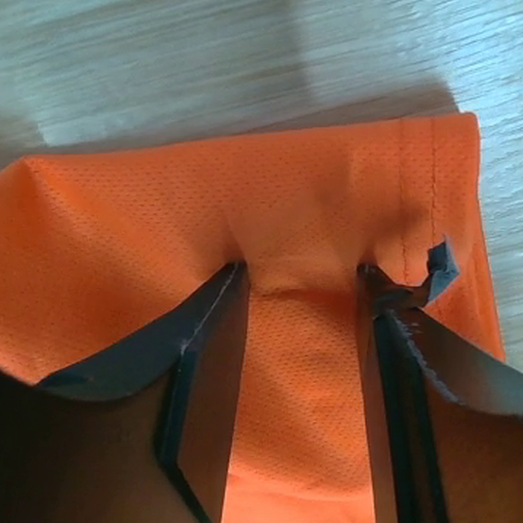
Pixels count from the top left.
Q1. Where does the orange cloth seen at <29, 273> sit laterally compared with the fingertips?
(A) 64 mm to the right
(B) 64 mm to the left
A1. B

